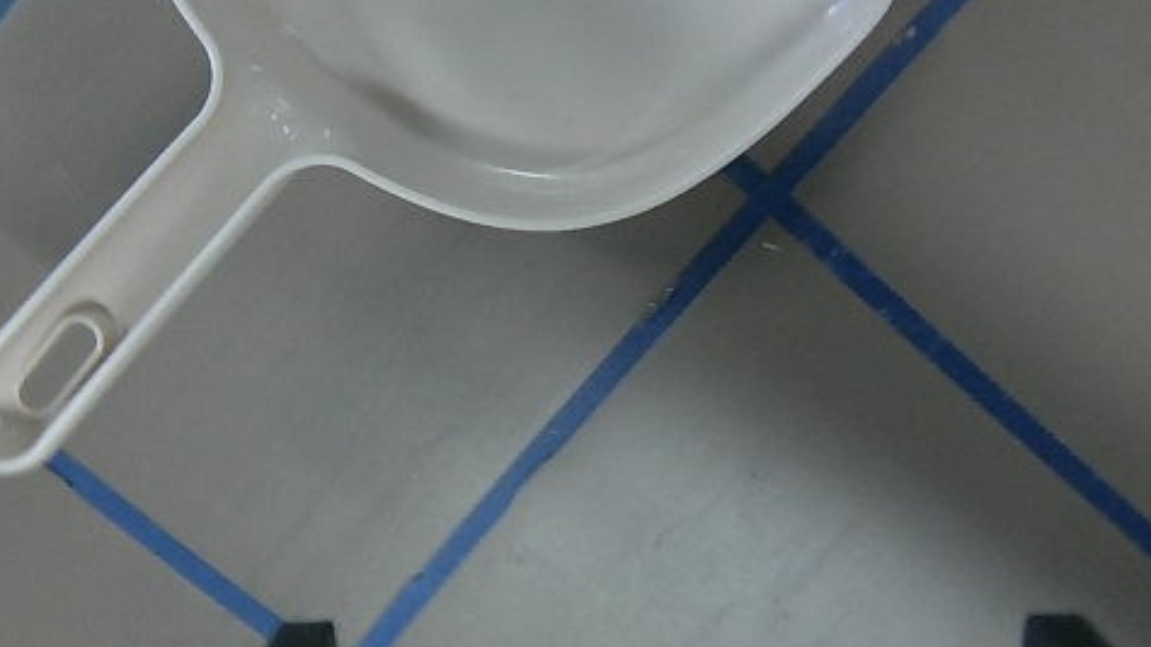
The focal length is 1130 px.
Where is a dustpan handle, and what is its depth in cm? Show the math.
Location: (25, 393)
Endpoints: (76, 246), (161, 322)
Size in pixels = sqrt((161 - 76)^2 + (322 - 246)^2) = 114 px
Real size ≈ 3.0 cm
Distance from the camera = focal length * real size / size in pixels = 1130 * 3.0 / 114 = 29.7 cm
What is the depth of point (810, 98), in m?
0.38
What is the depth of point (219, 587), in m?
0.41
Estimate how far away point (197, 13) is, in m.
0.34
